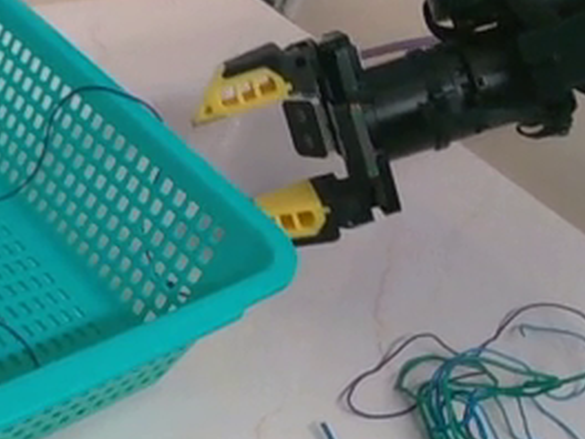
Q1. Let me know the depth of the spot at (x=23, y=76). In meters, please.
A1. 0.523 meters.

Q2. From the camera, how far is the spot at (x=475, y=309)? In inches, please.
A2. 24.8 inches.

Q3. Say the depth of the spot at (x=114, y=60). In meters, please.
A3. 0.721 meters.

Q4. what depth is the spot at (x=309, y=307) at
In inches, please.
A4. 22.3 inches.

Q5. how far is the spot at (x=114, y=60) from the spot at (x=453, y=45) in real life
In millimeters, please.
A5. 332 millimeters.

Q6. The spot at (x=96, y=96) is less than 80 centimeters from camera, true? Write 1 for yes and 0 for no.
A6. 1

